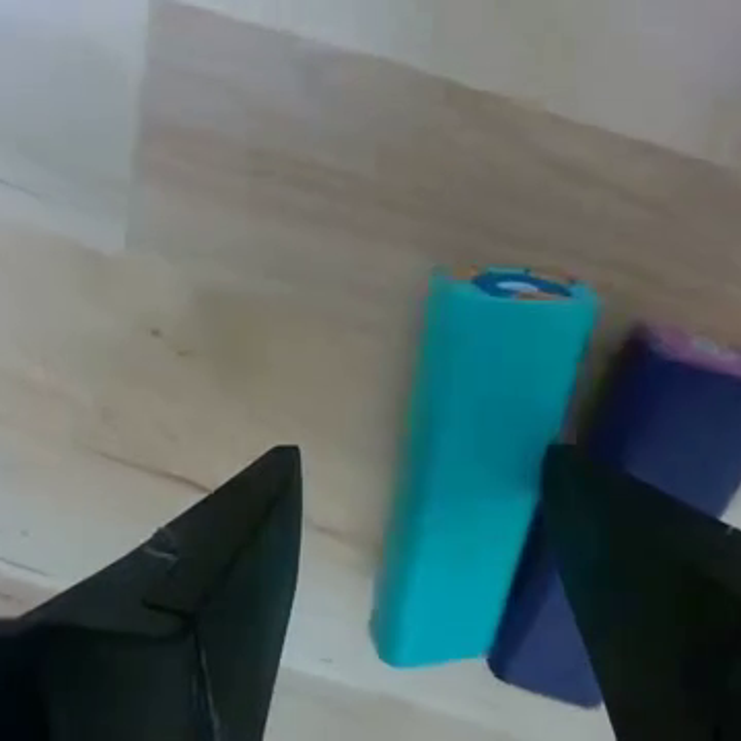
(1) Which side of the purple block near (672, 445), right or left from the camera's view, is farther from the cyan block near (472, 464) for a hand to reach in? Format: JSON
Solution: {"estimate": "right"}
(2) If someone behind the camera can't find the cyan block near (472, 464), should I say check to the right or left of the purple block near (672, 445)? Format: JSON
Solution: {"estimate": "left"}
